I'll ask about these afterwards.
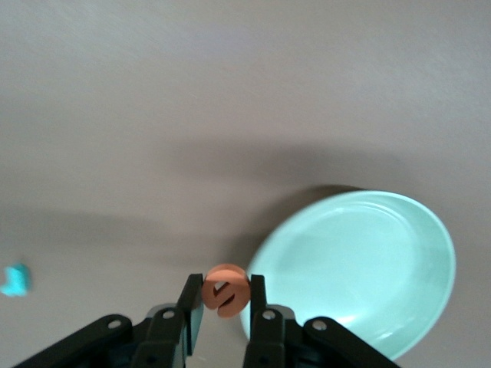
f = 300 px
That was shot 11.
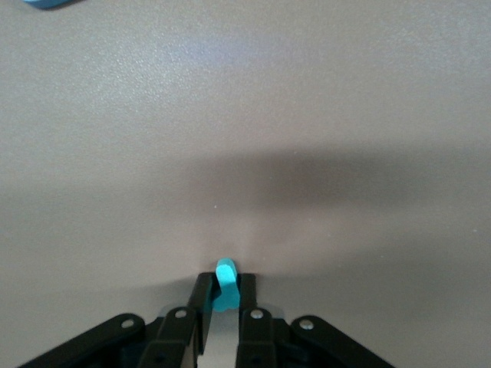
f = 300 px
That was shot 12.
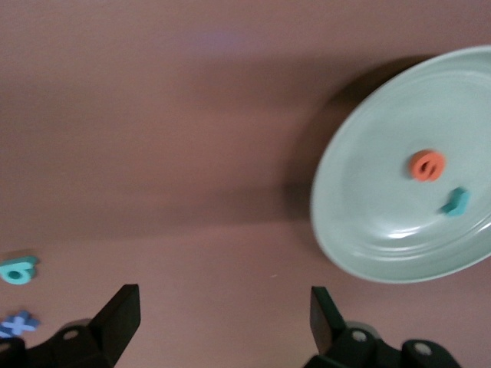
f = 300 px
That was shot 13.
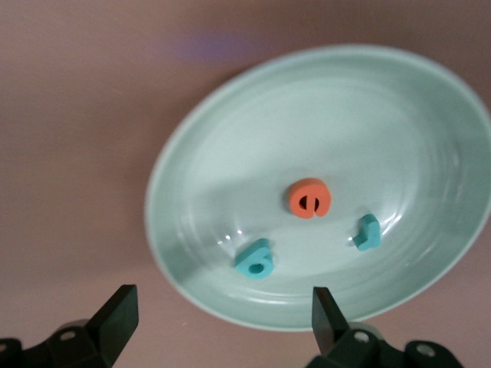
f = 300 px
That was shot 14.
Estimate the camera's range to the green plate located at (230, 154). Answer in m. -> Around 0.169 m.
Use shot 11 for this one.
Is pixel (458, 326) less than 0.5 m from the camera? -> Yes.
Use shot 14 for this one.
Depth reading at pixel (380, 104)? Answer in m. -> Around 0.156 m.
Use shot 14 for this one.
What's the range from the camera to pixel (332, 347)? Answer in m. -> Around 0.099 m.
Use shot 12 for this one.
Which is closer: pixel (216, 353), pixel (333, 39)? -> Pixel (333, 39).
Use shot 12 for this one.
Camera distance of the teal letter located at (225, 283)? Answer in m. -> Around 0.148 m.
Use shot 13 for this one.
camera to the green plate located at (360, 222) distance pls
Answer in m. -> Around 0.260 m.
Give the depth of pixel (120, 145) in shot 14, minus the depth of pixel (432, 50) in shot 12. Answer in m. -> 0.035 m.
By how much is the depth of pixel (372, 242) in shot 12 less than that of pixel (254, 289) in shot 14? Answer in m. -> 0.071 m.
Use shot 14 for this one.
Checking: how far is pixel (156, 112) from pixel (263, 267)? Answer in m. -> Around 0.127 m.
